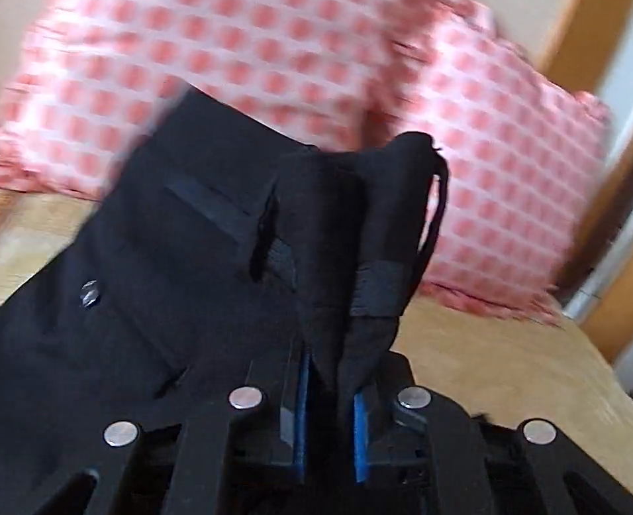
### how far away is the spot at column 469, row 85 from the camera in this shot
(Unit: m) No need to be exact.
Close to 0.47 m.

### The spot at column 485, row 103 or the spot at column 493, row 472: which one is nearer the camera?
The spot at column 493, row 472 is the nearer one.

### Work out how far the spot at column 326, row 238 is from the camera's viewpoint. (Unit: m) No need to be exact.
Looks like 0.09 m.

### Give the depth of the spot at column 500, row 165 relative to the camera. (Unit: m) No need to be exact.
Approximately 0.50 m.

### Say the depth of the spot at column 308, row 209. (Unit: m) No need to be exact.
Roughly 0.09 m from the viewpoint.

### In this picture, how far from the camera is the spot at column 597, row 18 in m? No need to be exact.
Maybe 0.52 m.

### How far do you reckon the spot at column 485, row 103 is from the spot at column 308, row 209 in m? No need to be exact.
0.48 m or so.

